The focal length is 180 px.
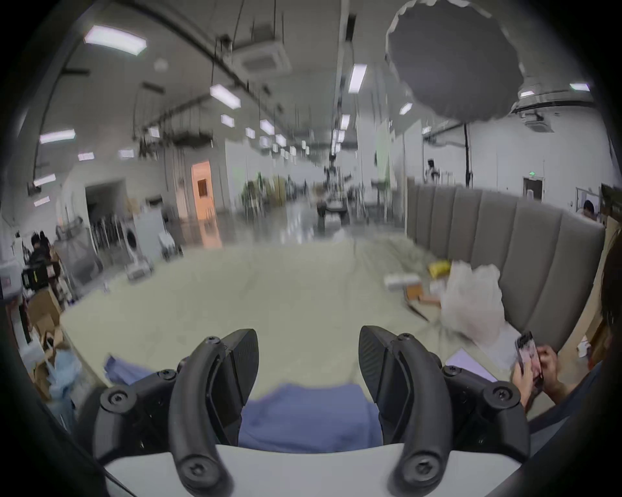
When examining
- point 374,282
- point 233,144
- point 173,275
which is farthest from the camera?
point 233,144

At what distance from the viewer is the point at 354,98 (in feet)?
15.802

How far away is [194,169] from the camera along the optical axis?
609.1 centimetres

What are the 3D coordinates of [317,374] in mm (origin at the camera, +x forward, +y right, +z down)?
(338, 15, 270)

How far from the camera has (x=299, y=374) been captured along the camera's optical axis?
339mm

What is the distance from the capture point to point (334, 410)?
253mm

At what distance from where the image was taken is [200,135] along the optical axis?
537.5 centimetres

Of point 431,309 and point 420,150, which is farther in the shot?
point 420,150

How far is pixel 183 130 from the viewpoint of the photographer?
4678 mm

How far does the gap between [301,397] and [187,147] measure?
8598 millimetres

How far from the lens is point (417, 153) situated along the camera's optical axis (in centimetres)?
221.0

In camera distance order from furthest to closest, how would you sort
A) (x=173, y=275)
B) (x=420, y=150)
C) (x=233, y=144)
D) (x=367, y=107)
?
1. (x=233, y=144)
2. (x=367, y=107)
3. (x=420, y=150)
4. (x=173, y=275)

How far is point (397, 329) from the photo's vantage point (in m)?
0.433

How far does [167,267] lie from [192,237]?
3737mm

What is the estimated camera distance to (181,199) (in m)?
6.190

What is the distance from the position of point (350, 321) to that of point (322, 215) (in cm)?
377.6

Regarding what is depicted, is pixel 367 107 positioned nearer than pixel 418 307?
No

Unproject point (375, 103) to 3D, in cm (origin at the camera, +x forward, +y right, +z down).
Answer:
(465.1, 215.7, -489.3)

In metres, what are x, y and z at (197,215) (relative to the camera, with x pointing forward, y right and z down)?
(6.564, -4.652, -1.396)

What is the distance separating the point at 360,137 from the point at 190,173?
6650 millimetres

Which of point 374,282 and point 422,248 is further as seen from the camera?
point 422,248

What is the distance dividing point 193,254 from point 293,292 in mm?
900

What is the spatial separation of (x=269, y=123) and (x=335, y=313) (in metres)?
7.880
